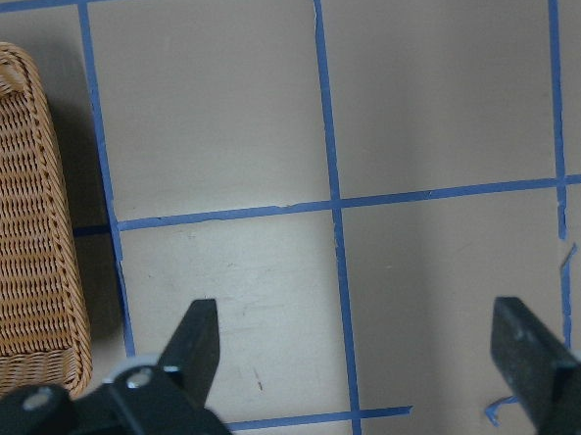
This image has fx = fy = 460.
Prompt: Is the fingertip distance to the yellow basket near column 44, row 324 shorter than 220 millimeters? (yes/no)
Response: no

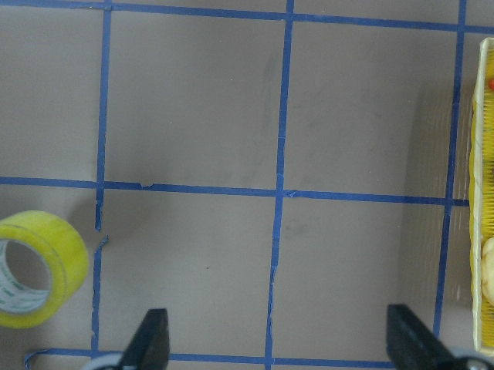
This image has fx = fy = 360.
Prompt: Is the fingertip distance to the yellow basket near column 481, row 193 shorter than 900 millimeters? (yes/no)
Response: yes

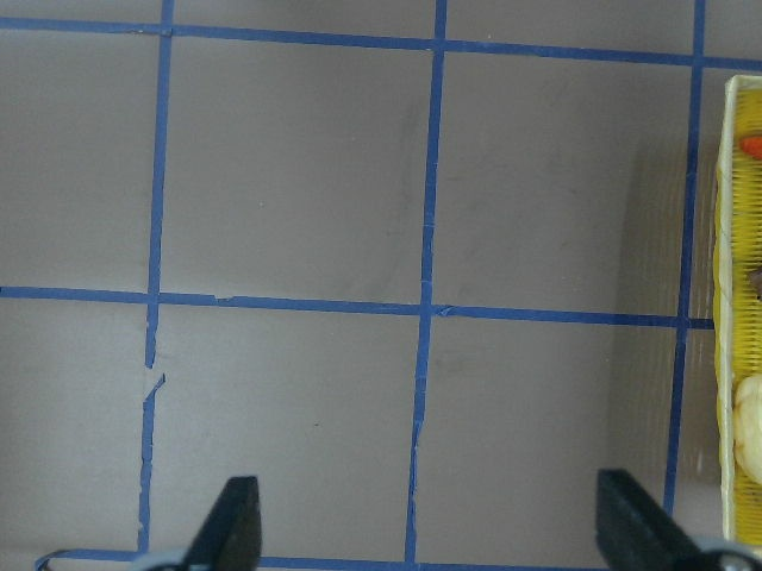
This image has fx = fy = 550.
Prompt: Is the fingertip distance to the yellow basket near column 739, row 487 shorter than 210 millimeters? (yes/no)
Response: no

